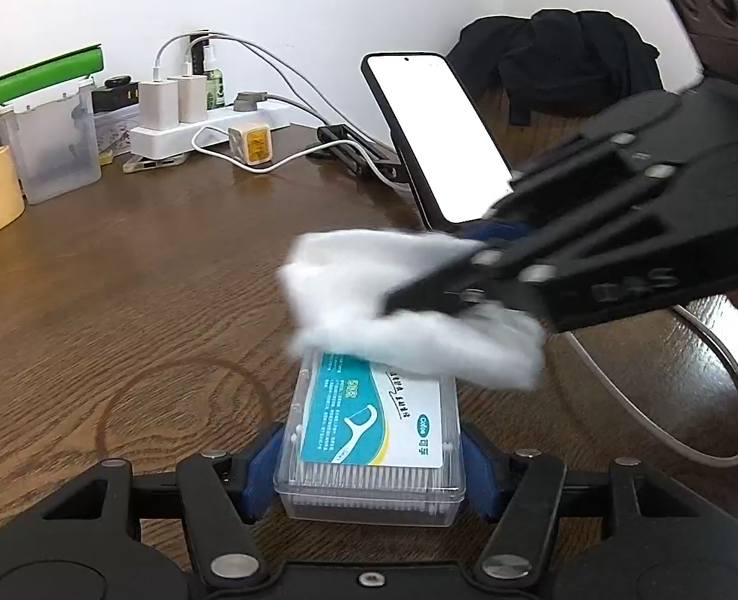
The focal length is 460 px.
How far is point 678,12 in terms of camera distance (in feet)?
0.355

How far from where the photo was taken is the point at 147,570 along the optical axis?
0.166ft

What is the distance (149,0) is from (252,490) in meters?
0.677

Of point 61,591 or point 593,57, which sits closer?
point 61,591

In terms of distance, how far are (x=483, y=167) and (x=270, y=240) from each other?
149 mm

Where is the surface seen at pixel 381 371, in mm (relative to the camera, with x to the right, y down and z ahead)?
(4, 23, 144)

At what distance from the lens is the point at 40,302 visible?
241 mm

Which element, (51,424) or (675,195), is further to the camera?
(51,424)

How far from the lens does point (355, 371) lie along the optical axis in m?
0.145

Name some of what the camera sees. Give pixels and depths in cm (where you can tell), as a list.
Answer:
- clear plastic container [371,457]
- frosted plastic tub [53,150]: 38.5 cm
- brown wooden table [111,308]: 23.4 cm
- lit white screen [440,141]: 28.8 cm
- white cloth [412,339]: 13.7 cm
- white power strip [198,128]: 46.2 cm

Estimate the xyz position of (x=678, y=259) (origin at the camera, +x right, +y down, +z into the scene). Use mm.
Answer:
(69, -10, 86)

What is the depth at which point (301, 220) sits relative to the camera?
324 millimetres

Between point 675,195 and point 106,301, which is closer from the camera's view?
point 675,195

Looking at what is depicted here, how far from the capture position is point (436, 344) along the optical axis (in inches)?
5.33

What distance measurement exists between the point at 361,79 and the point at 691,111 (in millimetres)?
770

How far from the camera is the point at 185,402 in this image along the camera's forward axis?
17.7 centimetres

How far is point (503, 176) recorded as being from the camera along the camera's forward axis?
0.964 ft
